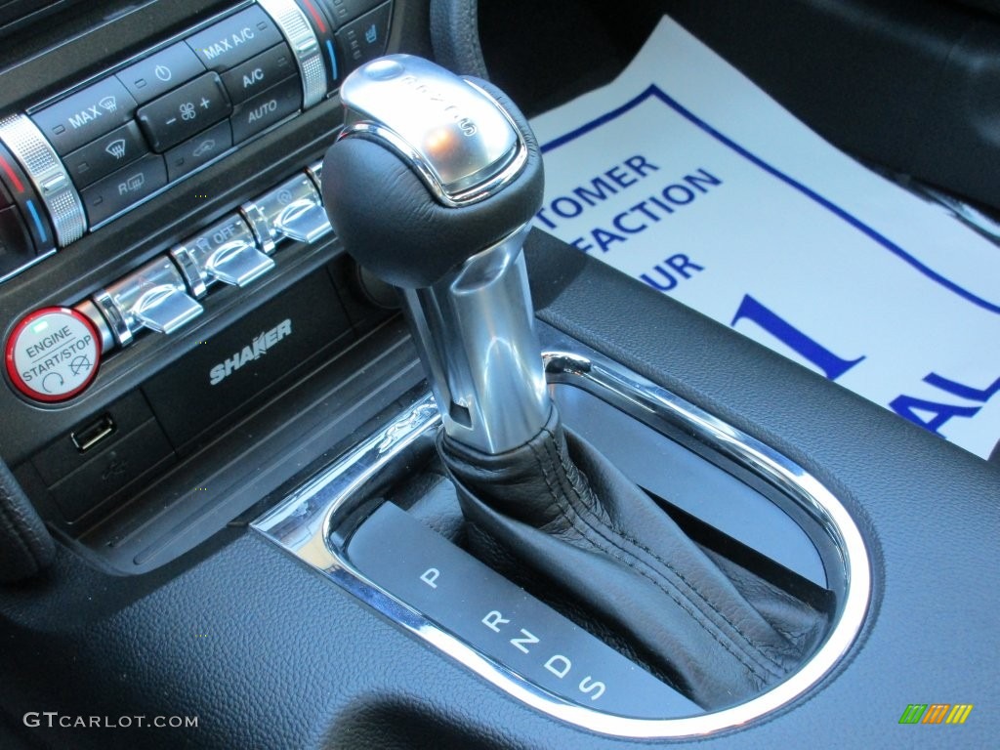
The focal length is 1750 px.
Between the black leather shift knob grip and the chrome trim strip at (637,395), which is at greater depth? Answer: The chrome trim strip is further.
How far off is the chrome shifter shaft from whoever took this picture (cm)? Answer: 48.6 cm, roughly.
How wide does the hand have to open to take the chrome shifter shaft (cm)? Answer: I'd say 4.6 cm.
